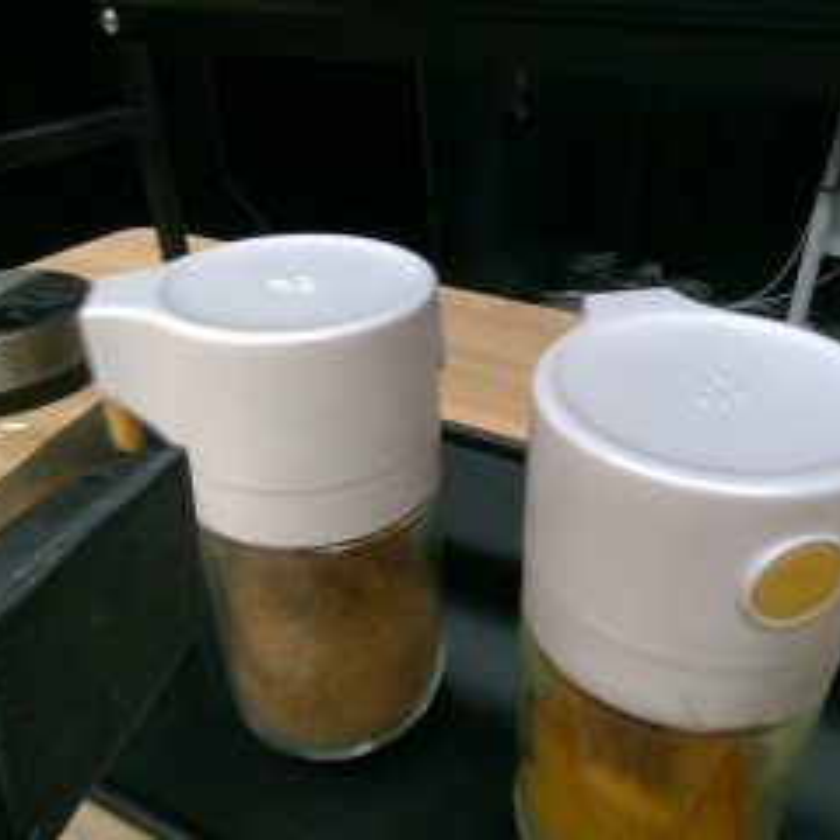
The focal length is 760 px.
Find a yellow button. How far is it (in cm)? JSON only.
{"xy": [799, 586], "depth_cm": 10.6}
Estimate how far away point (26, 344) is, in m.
0.186
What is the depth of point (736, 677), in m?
0.115
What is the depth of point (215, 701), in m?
0.225
